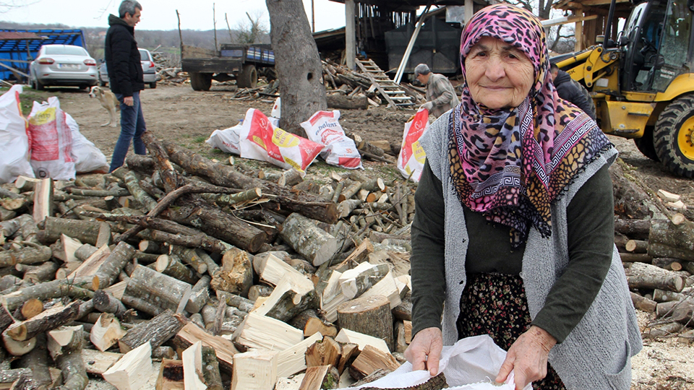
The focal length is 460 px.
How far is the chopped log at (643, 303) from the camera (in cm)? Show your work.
Opposite edges: (630, 292), (657, 304)
True span ≈ 22.5 cm
Span in the image = √((657 - 630)² + (304 - 292)²) = 30 px
Depth = focal length · true span / span in the image = 460 · 22.5 / 30 = 345.0 cm
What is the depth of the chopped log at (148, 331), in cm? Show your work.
Opposite edges: (120, 352), (184, 317)
True span ≈ 41.7 cm
Span in the image = √((184 - 120)² + (352 - 317)²) = 73 px
Depth = focal length · true span / span in the image = 460 · 41.7 / 73 = 262.8 cm
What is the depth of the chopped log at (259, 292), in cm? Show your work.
Opposite edges: (248, 297), (272, 288)
True span ≈ 19.2 cm
Span in the image = √((272 - 248)² + (297 - 288)²) = 26 px
Depth = focal length · true span / span in the image = 460 · 19.2 / 26 = 339.7 cm
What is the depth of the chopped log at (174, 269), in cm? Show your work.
Opposite edges: (155, 261), (198, 278)
True span ≈ 33.3 cm
Span in the image = √((198 - 155)² + (278 - 261)²) = 46 px
Depth = focal length · true span / span in the image = 460 · 33.3 / 46 = 333.0 cm
